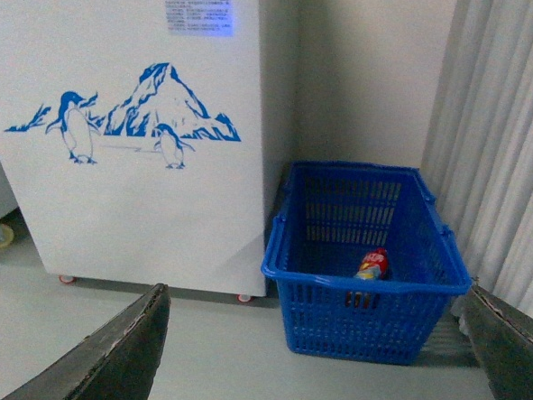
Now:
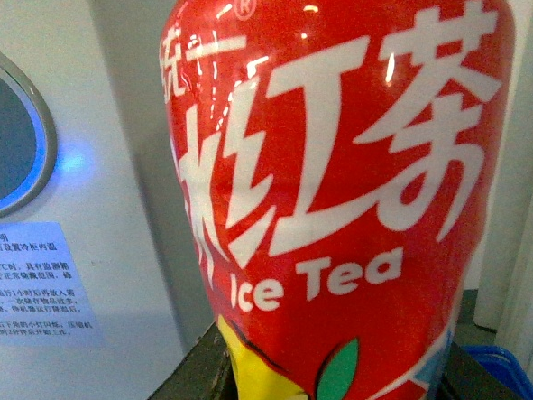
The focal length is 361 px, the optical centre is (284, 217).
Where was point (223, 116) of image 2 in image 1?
out of view
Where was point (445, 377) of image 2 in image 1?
on the gripper
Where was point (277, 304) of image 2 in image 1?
out of view
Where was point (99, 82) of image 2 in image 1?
out of view
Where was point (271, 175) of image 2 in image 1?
out of view
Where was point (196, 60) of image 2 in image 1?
out of view
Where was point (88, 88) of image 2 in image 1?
out of view
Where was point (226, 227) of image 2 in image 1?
out of view
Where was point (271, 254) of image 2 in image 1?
out of view
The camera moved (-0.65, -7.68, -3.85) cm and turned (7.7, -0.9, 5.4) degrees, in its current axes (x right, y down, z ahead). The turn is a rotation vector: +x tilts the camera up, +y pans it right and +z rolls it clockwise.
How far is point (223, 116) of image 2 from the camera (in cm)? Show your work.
In image 1: out of view, so can't triangulate
Depth: about 6.3 cm
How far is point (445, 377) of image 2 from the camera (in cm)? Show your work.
In image 1: it moves with the camera, so can't triangulate
Depth: about 6.8 cm
